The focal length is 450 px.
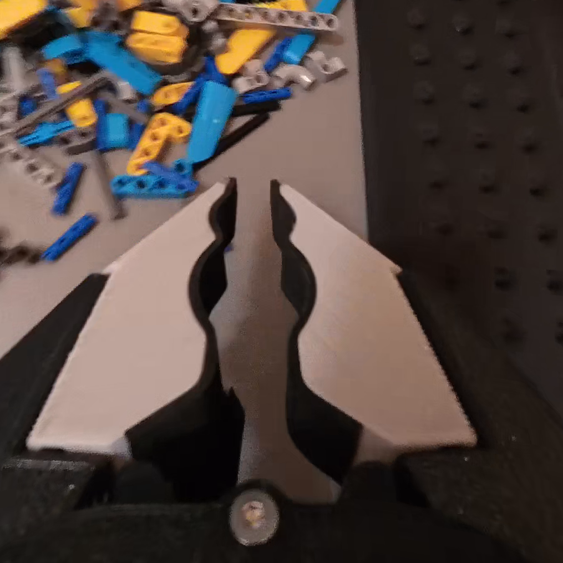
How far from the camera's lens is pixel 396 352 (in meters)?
0.08

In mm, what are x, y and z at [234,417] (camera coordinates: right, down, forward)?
(-19, 50, 178)

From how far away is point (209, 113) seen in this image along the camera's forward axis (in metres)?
0.19

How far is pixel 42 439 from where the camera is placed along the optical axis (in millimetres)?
65

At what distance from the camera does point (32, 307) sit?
0.17 m

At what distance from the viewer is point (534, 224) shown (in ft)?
0.66

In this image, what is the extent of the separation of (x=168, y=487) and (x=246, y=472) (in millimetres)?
123

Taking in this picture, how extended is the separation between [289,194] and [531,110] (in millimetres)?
161

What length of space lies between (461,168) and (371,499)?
0.17m

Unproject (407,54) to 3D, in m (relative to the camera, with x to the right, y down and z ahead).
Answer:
(0.061, -0.112, 0.209)

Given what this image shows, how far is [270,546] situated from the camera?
55mm

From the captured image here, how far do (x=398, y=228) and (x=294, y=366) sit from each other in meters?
0.13

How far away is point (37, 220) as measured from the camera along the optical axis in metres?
0.17

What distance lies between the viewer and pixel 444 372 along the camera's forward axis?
0.08 m

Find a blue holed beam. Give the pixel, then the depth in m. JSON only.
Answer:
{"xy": [155, 184], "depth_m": 0.179}
